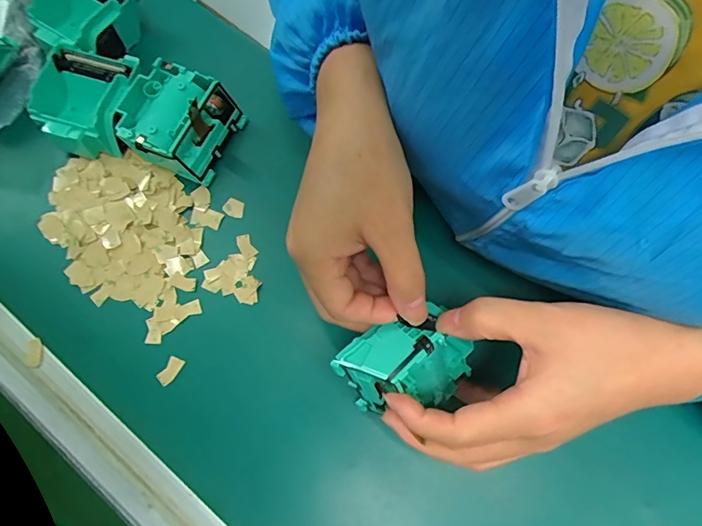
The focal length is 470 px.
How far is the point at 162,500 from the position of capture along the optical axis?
12.24 inches

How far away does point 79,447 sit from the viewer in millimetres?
323

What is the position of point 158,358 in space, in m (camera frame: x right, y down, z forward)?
(-0.139, 0.069, 0.339)

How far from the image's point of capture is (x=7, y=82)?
39.3 cm

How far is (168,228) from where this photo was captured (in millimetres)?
360

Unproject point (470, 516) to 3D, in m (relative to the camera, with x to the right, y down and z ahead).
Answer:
(0.081, 0.172, 0.318)

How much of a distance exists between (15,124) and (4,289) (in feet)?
0.44

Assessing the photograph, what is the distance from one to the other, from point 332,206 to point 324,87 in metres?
0.08

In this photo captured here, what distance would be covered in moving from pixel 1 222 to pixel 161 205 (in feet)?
0.43

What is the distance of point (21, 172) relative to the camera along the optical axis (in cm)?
38.1

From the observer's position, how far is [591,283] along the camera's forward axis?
25.4 cm

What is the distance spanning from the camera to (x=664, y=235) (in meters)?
0.21

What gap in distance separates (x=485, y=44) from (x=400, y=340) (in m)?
0.16

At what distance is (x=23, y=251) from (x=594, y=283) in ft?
1.32

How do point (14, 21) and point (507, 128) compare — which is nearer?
point (507, 128)

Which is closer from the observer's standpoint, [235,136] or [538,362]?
[538,362]

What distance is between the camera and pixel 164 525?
0.31m

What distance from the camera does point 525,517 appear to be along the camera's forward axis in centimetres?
31.6

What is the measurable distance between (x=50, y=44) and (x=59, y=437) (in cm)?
30.4

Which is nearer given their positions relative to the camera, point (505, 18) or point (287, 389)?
point (505, 18)

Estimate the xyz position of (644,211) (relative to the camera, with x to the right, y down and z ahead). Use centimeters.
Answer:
(13.0, -2.3, 20.8)

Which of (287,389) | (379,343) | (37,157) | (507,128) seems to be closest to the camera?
(507,128)

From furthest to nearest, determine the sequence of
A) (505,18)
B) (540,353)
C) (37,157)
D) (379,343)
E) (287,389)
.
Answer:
(37,157) > (287,389) > (379,343) > (540,353) > (505,18)
